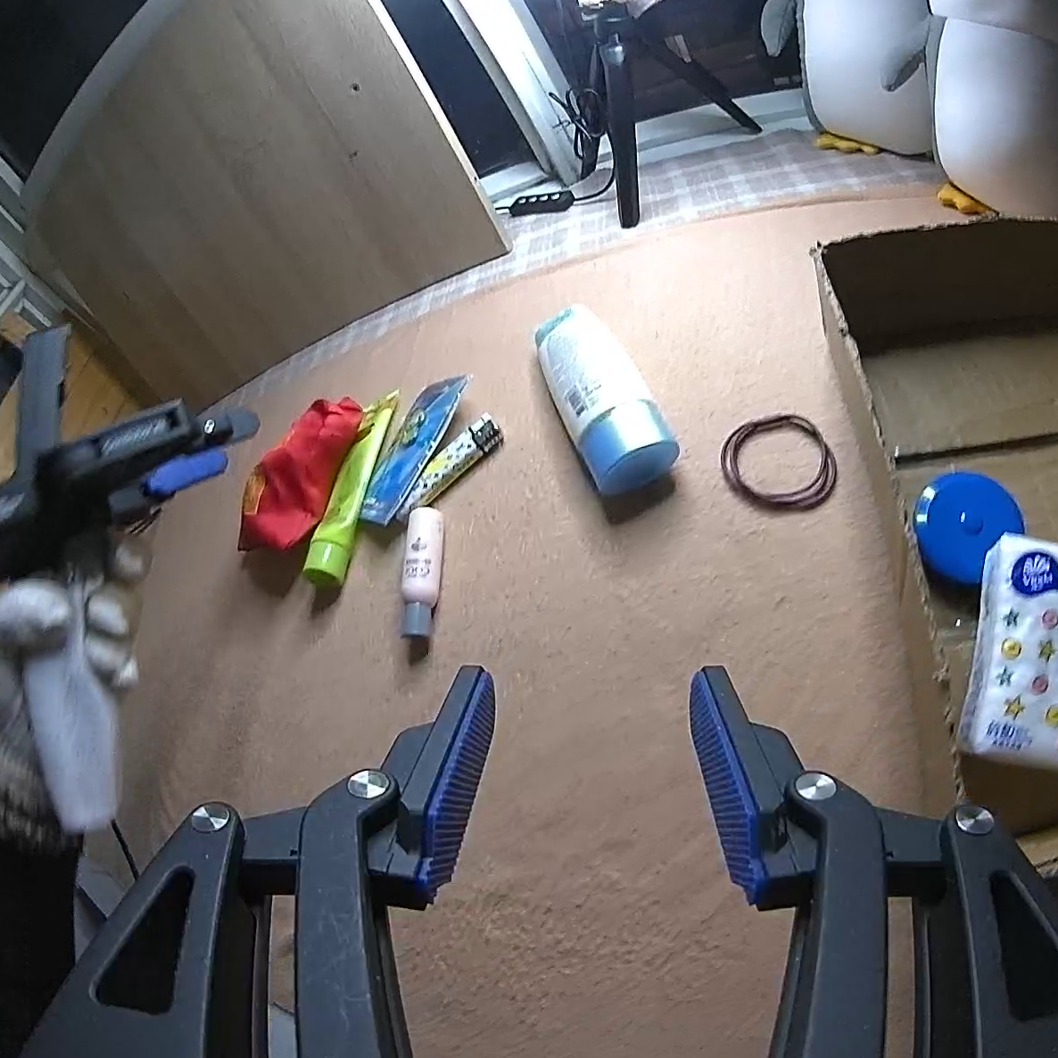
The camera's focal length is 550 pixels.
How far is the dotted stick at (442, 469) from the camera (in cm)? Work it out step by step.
Real size ≈ 7.1 cm
Endpoints: (404, 501), (497, 425)
Size in the image = √((497 − 404)² + (501 − 425)²) = 120 px
Depth = focal length × real size ÷ size in the image = 550 × 7.1 ÷ 120 = 32.5 cm
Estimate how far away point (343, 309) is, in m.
0.48
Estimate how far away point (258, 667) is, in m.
0.32
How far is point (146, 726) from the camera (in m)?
0.36
